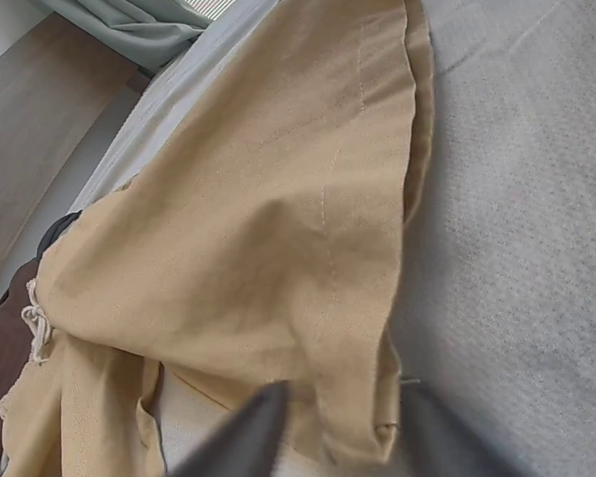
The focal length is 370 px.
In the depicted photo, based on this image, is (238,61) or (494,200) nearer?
(494,200)

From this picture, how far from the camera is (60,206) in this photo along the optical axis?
0.99 metres

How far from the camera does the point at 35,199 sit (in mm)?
946

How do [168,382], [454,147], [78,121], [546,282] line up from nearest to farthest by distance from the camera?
[546,282]
[454,147]
[168,382]
[78,121]

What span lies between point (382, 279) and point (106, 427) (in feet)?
0.50

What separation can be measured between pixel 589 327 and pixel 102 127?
1355 mm

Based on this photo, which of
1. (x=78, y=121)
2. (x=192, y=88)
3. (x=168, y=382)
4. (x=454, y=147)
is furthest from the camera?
(x=78, y=121)

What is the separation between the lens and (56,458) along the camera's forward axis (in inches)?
8.01

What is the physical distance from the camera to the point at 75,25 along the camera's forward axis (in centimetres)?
112.2

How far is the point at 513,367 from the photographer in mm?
64

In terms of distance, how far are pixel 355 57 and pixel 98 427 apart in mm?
193

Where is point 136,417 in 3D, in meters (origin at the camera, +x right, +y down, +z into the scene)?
(-0.077, 0.086, 0.164)

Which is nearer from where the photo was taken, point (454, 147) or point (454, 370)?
point (454, 370)

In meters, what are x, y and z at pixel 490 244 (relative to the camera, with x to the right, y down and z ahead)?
(0.045, 0.002, 0.080)

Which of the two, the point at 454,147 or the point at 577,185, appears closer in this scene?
the point at 577,185

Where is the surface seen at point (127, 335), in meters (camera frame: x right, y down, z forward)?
(-0.062, 0.036, 0.129)

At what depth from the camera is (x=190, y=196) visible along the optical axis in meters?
0.17

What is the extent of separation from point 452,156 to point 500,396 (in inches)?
2.58

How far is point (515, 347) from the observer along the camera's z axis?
2.59 inches

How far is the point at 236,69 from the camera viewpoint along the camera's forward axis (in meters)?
0.17

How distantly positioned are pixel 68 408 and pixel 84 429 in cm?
2.2

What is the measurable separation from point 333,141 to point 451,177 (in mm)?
39

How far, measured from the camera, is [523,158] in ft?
0.26
